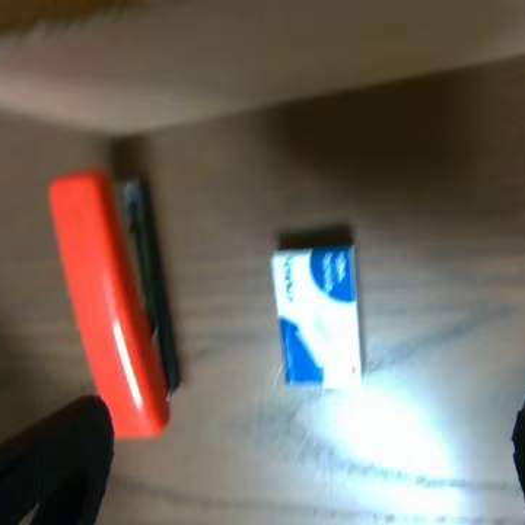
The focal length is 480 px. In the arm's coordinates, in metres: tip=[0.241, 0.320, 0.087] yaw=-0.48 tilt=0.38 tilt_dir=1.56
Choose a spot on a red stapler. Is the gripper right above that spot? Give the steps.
Red stapler: at (108, 299)
Going straight down, the gripper lands at: (349, 334)
Gap right in the picture ≈ -0.083 m
Gap up in the picture ≈ 0.013 m
Picture right, in the arm's axes = (cos(yaw), sin(yaw)) = (cos(-0.48), sin(-0.48)) = (0.887, -0.462)
Picture up, in the arm's axes = (-sin(yaw), cos(yaw)) = (0.462, 0.887)
Move = gap right × picture right + gap up × picture up = -0.083 × (0.887, -0.462) + 0.013 × (0.462, 0.887) = (-0.068, 0.050) m
Target = tip + move = (0.241, 0.320) + (-0.068, 0.050) = (0.173, 0.370) m
Length of the move = √((-0.068)² + 0.050²) = 0.084 m
Lined up (within 0.02 m)? 0.084 ≥ 0.02, so no
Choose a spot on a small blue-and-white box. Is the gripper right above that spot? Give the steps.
Small blue-and-white box: at (320, 314)
Going straight down, the gripper lands at: (349, 334)
Gap right in the picture ≈ -0.010 m
Gap up in the picture ≈ 0.007 m
Picture right, in the arm's axes = (cos(yaw), sin(yaw)) = (cos(-0.48), sin(-0.48)) = (0.887, -0.462)
Picture up, in the arm's axes = (-sin(yaw), cos(yaw)) = (0.462, 0.887)
Move = gap right × picture right + gap up × picture up = -0.010 × (0.887, -0.462) + 0.007 × (0.462, 0.887) = (-0.006, 0.011) m
Target = tip + move = (0.241, 0.320) + (-0.006, 0.011) = (0.235, 0.331) m
Length of the move = √((-0.006)² + 0.011²) = 0.013 m
Lined up (within 0.02 m)? 0.013 < 0.02, so yes
